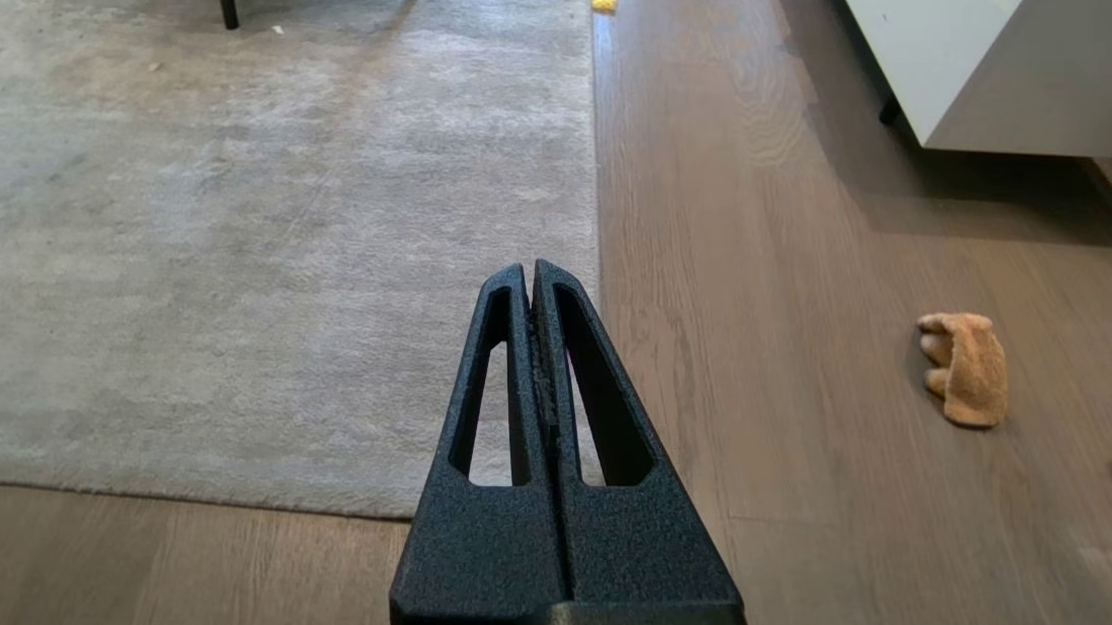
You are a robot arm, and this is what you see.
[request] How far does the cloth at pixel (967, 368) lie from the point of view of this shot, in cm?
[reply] 78.5 centimeters.
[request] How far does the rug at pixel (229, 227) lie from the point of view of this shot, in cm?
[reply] 101.0 centimeters.
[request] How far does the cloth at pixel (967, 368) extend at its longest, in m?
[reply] 0.141 meters.
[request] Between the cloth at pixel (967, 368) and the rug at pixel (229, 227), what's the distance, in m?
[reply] 1.018 meters.
